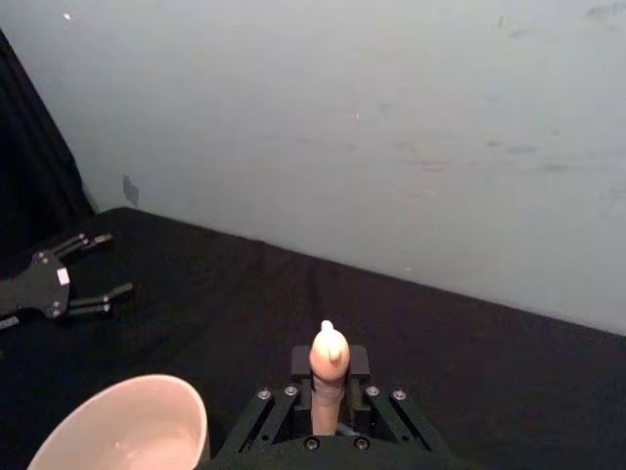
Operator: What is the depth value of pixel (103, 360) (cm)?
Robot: Roughly 45.7 cm.
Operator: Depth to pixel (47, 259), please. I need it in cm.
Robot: Roughly 39.0 cm.
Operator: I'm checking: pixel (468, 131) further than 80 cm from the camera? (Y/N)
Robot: N.
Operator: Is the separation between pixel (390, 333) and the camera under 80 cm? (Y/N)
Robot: Y.
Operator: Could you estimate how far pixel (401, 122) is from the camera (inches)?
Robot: Roughly 15.7 in.
